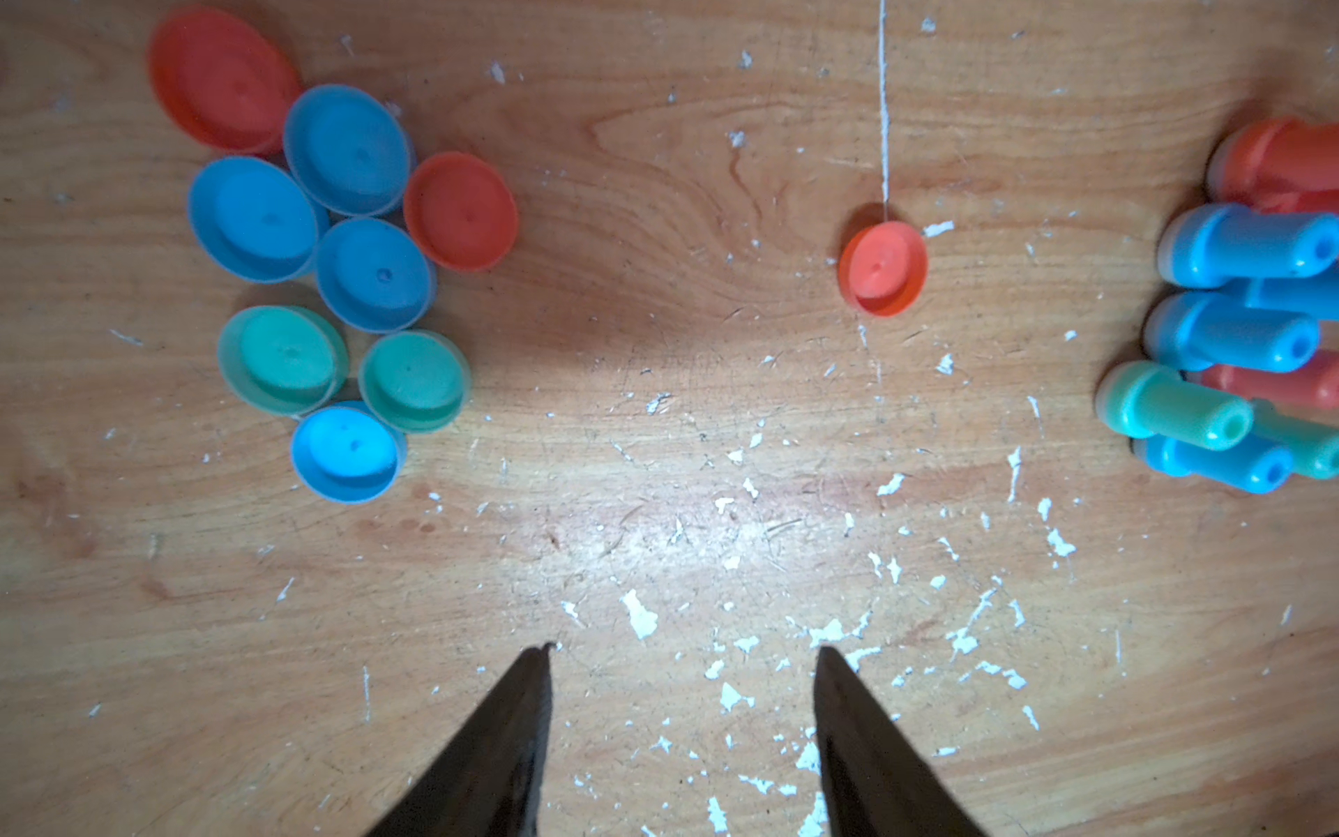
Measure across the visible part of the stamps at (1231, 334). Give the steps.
True size ≈ 2.2 cm
Endpoints: (1231, 297), (1231, 366)
Size in pixels = 366 - 297 = 69 px
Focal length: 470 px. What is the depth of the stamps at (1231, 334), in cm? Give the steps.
Distance = focal length · true size / size in pixels = 470 · 2.2 / 69 = 15.0 cm
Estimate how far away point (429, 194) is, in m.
0.119
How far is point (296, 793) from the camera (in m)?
0.162
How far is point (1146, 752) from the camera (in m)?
0.248
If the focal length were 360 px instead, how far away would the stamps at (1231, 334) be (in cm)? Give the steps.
Distance = focal length · true size / size in pixels = 360 · 2.2 / 69 = 11.5 cm
